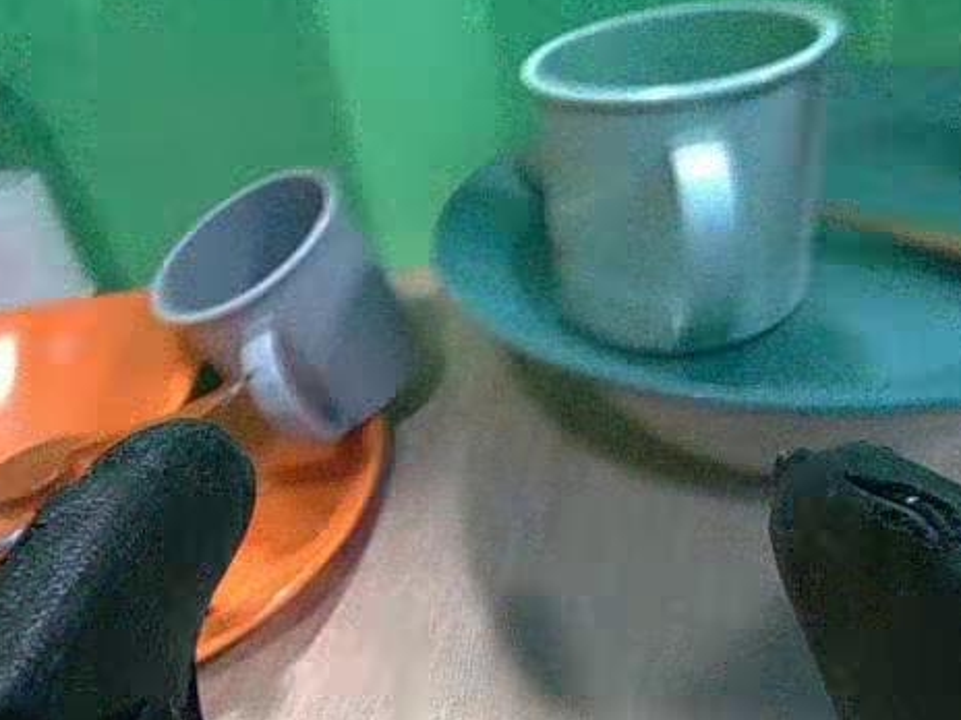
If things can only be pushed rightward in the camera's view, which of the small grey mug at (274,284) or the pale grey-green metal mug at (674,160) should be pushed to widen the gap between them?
The pale grey-green metal mug.

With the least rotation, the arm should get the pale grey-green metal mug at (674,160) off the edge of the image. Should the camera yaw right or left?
Left.

